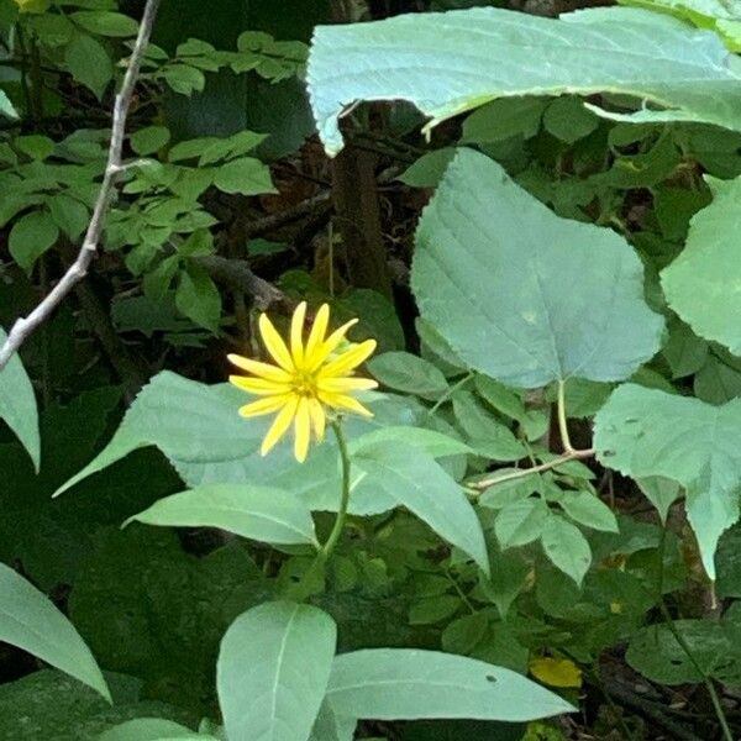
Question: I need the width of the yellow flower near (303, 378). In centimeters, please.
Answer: 6.6

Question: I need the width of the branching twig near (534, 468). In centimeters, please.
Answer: 0.3

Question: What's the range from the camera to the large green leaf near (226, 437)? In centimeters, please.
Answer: 86.6

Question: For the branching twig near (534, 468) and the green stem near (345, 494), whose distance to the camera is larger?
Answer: branching twig

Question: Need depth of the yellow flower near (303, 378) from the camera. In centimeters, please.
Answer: 78.8

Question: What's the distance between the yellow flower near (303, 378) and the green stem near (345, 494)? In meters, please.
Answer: 0.052

